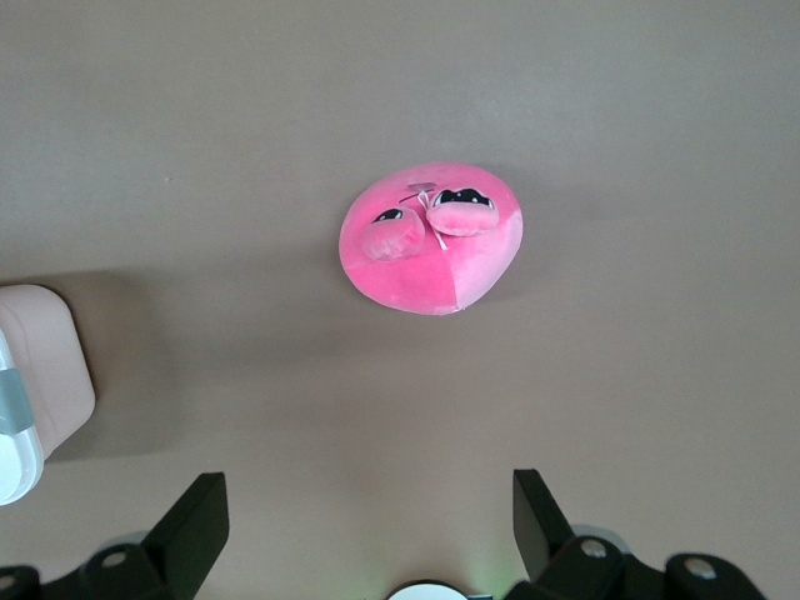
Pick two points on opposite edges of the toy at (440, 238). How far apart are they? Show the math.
Physical span ≈ 17.5 cm
Endpoints: (340, 238), (520, 238)
Span in pixels = 520 - 340 = 180 px
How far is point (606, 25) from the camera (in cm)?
50.0
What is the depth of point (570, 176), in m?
0.541
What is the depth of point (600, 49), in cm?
50.6
